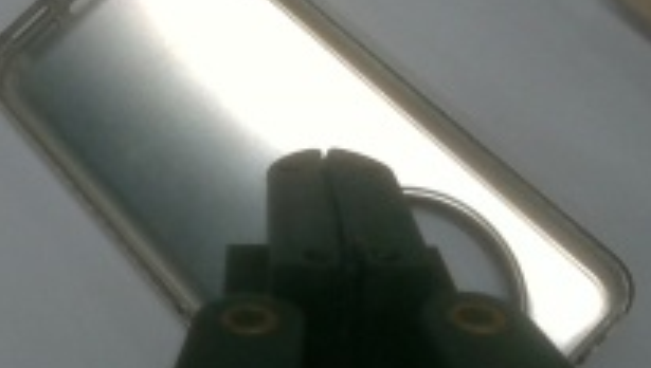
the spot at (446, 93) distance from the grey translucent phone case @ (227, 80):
0.06 m
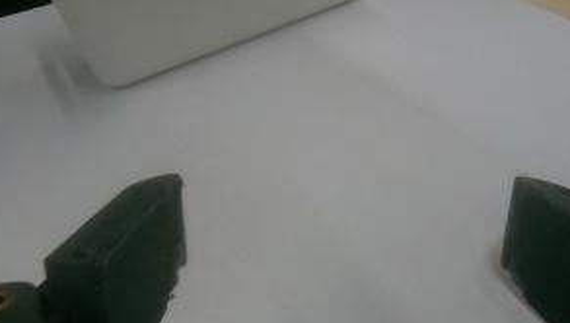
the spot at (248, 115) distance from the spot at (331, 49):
0.10 m
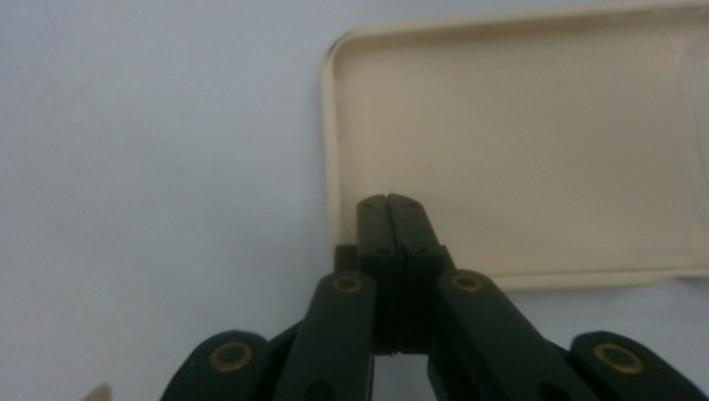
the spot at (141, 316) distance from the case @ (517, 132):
0.13 m
